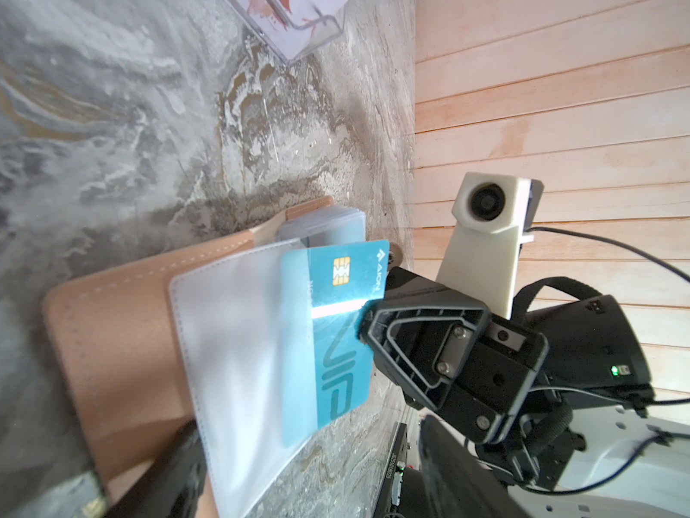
Would you say the point at (230, 59) or the point at (472, 457) is farther from the camera? the point at (230, 59)
Is the point at (348, 47) nearer than 0.38 m to the camera or not? Yes or no? yes
Along the viewing direction, how far away is the point at (412, 44)? approximately 0.522 m
